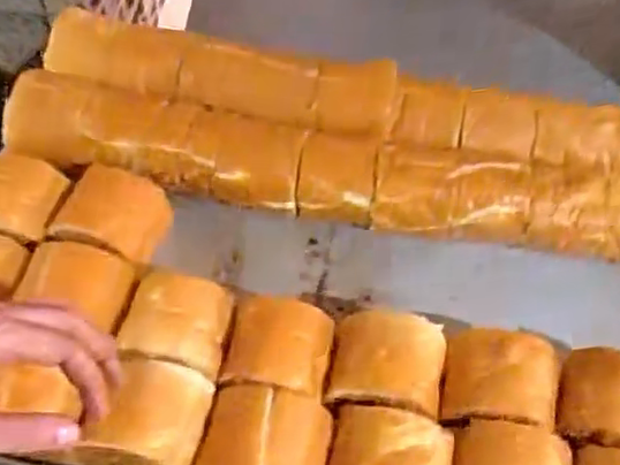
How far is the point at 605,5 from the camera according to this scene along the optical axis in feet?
3.150

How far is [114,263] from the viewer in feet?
1.939

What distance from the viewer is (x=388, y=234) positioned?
0.683 m

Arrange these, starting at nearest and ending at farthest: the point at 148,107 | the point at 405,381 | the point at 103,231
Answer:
the point at 405,381, the point at 103,231, the point at 148,107

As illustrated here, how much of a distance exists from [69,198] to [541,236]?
418 millimetres

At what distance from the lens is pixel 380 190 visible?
25.56 inches

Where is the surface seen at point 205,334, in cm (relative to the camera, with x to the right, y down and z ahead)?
(-7.8, 7.6, 54.4)

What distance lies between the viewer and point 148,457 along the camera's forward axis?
0.491 meters

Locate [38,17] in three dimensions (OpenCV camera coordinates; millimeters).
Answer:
(-520, -413, 1381)

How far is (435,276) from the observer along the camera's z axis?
0.664 metres

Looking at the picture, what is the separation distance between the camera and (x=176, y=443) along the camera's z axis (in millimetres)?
497

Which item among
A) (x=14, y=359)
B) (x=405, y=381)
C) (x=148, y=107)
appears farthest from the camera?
(x=148, y=107)

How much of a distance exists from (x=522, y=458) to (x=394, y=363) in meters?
0.108

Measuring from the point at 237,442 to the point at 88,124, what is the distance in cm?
33.9

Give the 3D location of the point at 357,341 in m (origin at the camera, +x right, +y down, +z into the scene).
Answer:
(0.036, 0.080, 0.536)

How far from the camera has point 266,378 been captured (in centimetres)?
52.5

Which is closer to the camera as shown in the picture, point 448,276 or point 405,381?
point 405,381

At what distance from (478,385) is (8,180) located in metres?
0.426

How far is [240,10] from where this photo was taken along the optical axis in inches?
45.39

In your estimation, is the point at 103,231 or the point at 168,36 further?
the point at 168,36

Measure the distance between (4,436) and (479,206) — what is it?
16.90 inches

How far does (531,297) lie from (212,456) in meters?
0.335

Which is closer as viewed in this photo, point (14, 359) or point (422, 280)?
point (14, 359)
